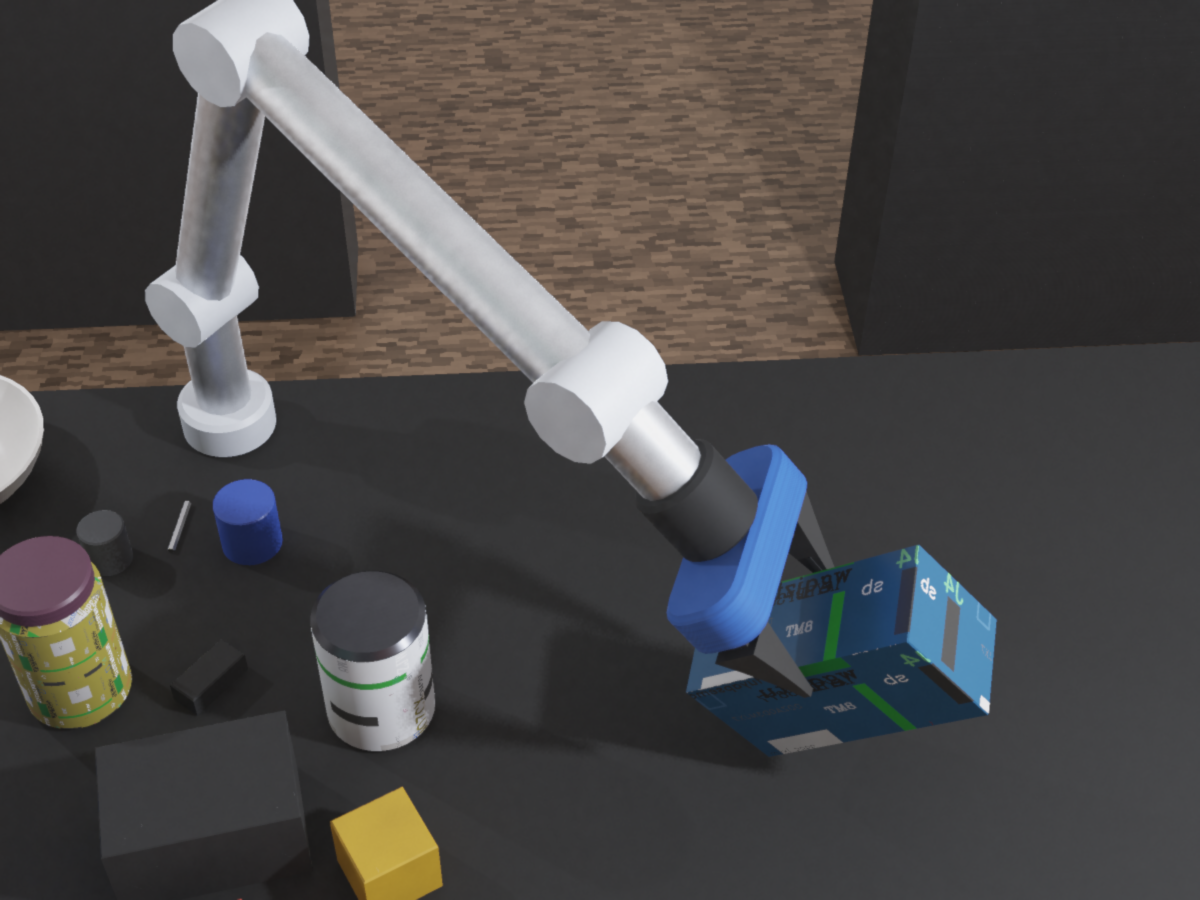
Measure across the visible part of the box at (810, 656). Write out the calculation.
True span ≈ 19.4 cm
Edge pixels: (688, 680), (995, 621)
Span in the image = √((995 − 688)² + (680 − 621)²) = 313 px
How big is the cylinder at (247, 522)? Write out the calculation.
True span ≈ 6.2 cm
Edge pixels: (238, 481), (257, 563)
Span in the image = √((257 − 238)² + (563 − 481)²) = 84 px
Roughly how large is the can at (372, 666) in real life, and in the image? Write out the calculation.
True span ≈ 12.5 cm
Edge pixels: (363, 571), (381, 750)
Span in the image = √((381 − 363)² + (750 − 571)²) = 180 px
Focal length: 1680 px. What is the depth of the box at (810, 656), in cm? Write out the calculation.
Depth = focal length × true span ÷ span in the image = 1680 × 19.4 ÷ 313 = 104.1 cm
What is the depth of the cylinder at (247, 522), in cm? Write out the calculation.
Depth = focal length × true span ÷ span in the image = 1680 × 6.2 ÷ 84 = 124.0 cm
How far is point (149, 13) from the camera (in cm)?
219.7
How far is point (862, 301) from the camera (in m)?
2.516
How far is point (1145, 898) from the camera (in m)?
1.068
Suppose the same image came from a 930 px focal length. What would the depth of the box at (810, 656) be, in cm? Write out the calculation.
Depth = focal length × true span ÷ span in the image = 930 × 19.4 ÷ 313 = 57.6 cm
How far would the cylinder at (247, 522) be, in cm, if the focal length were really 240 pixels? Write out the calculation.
Depth = focal length × true span ÷ span in the image = 240 × 6.2 ÷ 84 = 17.7 cm
